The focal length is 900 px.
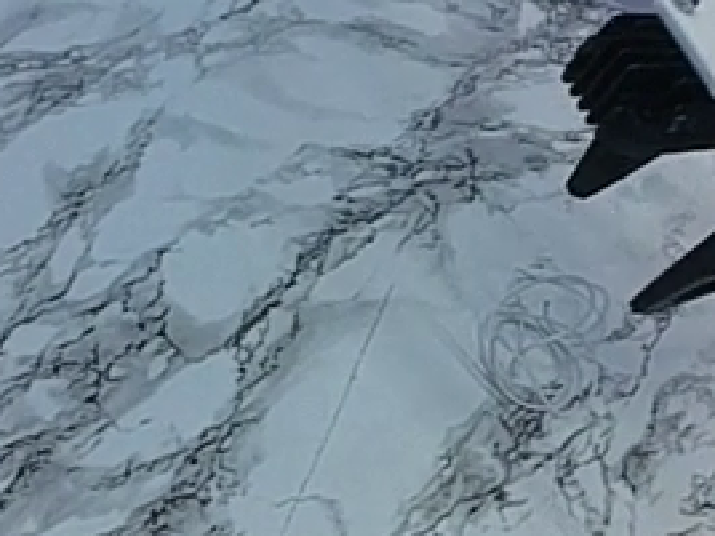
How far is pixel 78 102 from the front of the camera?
0.411 meters

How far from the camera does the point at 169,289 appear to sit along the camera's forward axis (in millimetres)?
366

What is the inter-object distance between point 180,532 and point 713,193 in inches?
14.68

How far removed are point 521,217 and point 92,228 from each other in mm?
211

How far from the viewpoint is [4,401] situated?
12.43 inches

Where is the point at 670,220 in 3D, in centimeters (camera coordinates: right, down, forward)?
(17.6, -2.6, 48.4)

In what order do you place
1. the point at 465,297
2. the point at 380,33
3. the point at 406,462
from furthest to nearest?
the point at 380,33
the point at 465,297
the point at 406,462

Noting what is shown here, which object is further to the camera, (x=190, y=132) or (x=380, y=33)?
(x=380, y=33)

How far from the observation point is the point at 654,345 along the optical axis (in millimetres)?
424

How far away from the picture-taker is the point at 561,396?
0.390 meters

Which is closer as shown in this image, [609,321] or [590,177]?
[590,177]

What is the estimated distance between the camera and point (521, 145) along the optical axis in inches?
19.05

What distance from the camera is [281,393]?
13.86 inches

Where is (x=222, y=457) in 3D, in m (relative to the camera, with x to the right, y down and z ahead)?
(-0.050, 0.071, 0.328)

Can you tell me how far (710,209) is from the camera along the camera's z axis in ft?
1.646

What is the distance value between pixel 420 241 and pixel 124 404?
0.162 metres

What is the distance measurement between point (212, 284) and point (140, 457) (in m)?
0.085

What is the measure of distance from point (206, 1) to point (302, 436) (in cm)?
26.1

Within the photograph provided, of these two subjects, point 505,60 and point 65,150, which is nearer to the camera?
point 65,150

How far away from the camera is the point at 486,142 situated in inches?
18.81

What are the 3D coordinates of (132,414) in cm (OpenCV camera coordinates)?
(-8.4, 5.5, 32.8)

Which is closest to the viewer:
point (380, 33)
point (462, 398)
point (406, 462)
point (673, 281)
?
point (673, 281)

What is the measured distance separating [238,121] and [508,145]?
0.486ft
